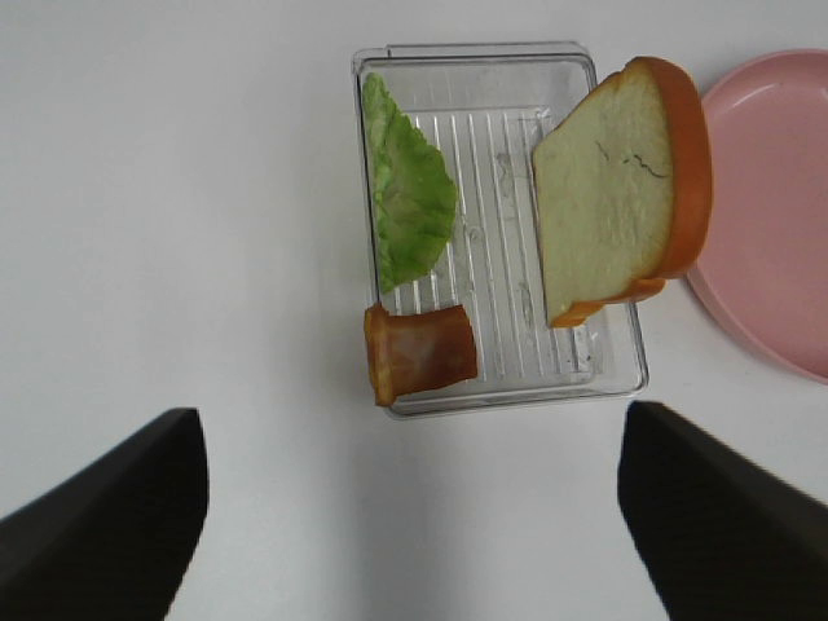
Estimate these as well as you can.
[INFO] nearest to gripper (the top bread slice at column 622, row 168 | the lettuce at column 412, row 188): the top bread slice
